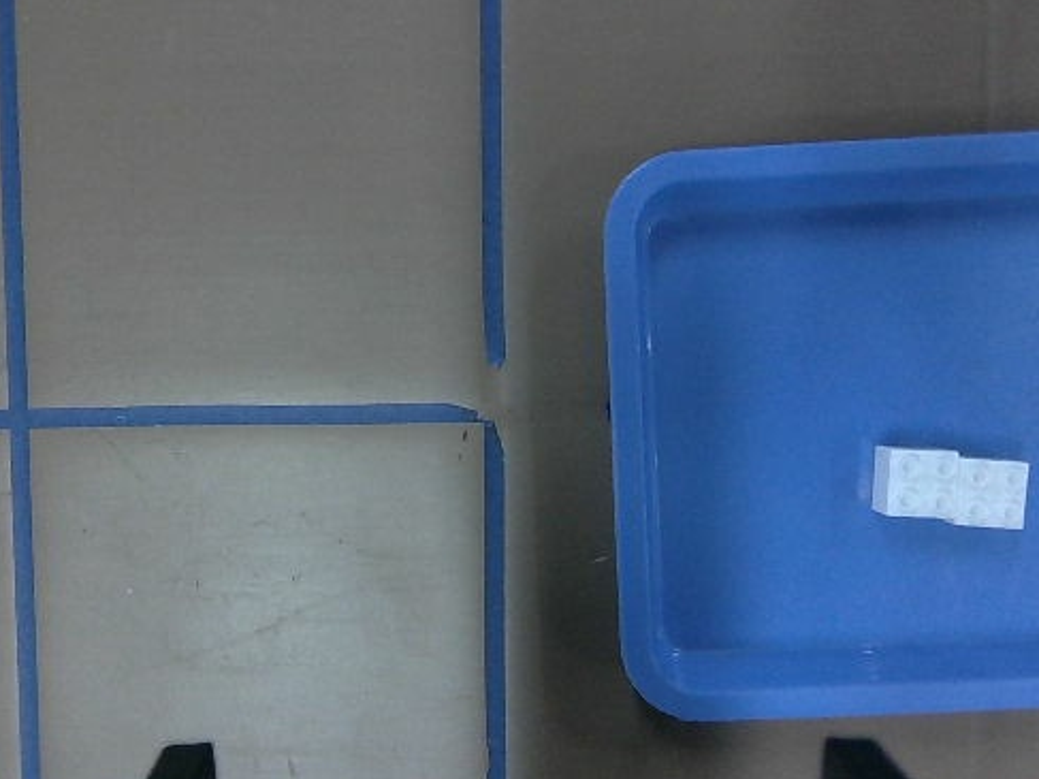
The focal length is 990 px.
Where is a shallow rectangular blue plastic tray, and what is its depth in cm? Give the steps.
Position in the image: (822, 301)
Edges: (862, 142), (885, 711)
Apparent size = √((885 − 862)² + (711 − 142)²) = 569 px
True size ≈ 26.3 cm
Depth = focal length × true size ÷ apparent size = 990 × 26.3 ÷ 569 = 45.8 cm
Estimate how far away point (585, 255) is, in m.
0.49
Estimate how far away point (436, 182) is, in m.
0.49
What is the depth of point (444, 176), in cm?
48.7
